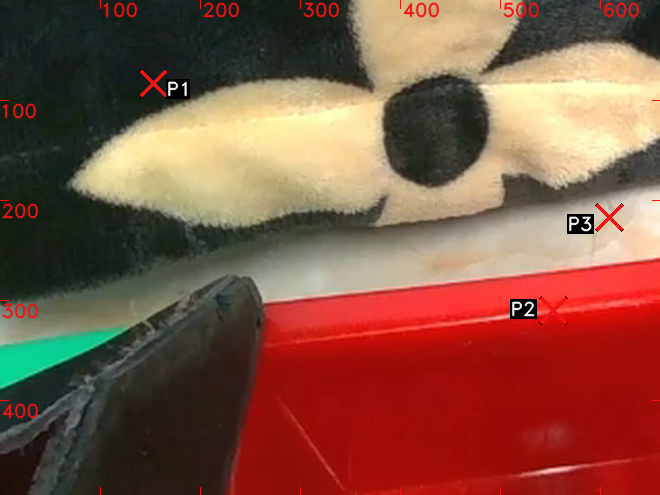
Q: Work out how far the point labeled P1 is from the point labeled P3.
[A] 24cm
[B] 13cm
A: [B]
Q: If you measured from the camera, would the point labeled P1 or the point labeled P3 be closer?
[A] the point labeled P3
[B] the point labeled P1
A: [B]
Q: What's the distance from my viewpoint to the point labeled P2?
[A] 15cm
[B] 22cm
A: [A]
